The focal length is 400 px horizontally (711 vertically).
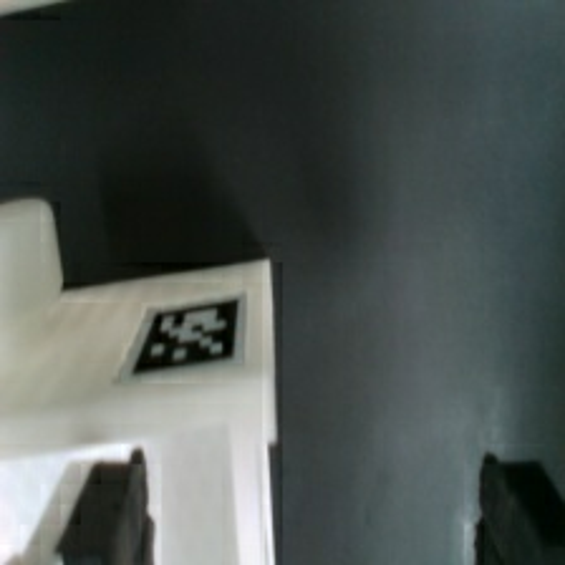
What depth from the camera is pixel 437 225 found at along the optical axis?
113mm

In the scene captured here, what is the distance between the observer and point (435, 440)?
0.406 ft

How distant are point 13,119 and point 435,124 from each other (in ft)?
0.361

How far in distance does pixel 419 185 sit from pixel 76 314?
91 millimetres

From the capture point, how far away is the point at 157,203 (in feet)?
0.352

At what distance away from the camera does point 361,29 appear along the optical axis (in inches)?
4.07

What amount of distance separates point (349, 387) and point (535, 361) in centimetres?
5.7

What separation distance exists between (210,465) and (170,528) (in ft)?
0.057

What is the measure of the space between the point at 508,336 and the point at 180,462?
100 mm

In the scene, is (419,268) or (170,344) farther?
(419,268)

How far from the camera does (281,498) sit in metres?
0.124

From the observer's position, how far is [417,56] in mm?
105

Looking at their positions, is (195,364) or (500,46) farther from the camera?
(500,46)

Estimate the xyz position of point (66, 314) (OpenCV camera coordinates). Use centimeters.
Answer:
(-5.4, 0.5, 9.8)

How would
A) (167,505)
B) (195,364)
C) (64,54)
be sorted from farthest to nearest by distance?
(167,505) → (64,54) → (195,364)

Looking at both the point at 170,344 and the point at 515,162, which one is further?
the point at 515,162

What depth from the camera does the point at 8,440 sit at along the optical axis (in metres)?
0.068

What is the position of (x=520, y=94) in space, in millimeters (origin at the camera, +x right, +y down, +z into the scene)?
(63, -28, 108)

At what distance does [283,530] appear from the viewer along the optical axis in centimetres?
12.6

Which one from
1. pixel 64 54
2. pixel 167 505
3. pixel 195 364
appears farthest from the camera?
pixel 167 505

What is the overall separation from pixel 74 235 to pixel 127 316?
2.7 centimetres

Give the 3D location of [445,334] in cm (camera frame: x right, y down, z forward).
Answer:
(4.7, 0.9, 11.8)

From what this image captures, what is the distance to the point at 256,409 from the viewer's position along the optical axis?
7.0cm
